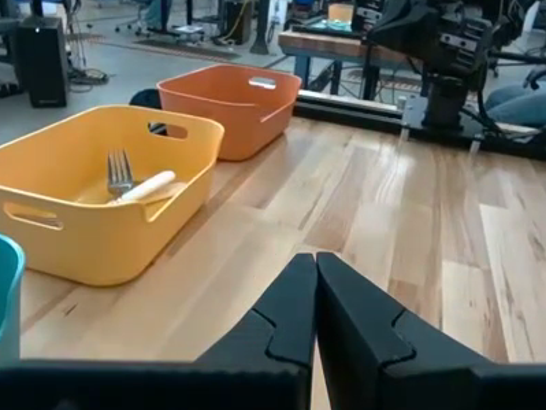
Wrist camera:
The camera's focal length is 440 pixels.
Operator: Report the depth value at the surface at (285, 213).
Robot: Depth: 46.7 cm.
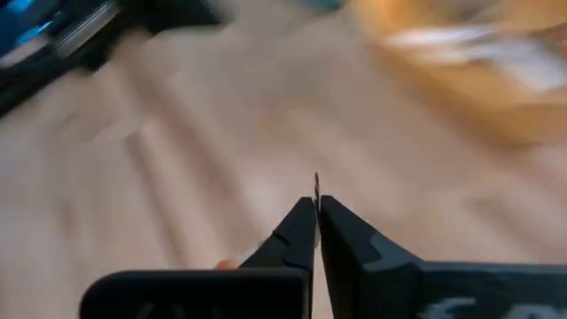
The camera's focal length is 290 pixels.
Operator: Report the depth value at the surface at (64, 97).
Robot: Depth: 42.5 cm.
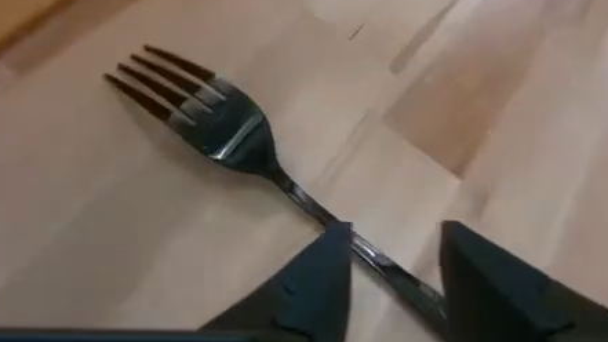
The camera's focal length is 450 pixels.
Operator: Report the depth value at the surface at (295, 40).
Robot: Depth: 17.6 cm.
